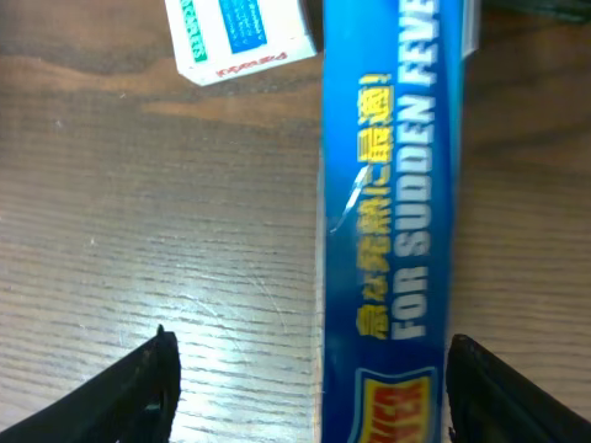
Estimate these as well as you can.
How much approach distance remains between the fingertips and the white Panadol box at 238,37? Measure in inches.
3.4in

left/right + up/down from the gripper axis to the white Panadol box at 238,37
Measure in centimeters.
2.8cm left; 7.1cm up

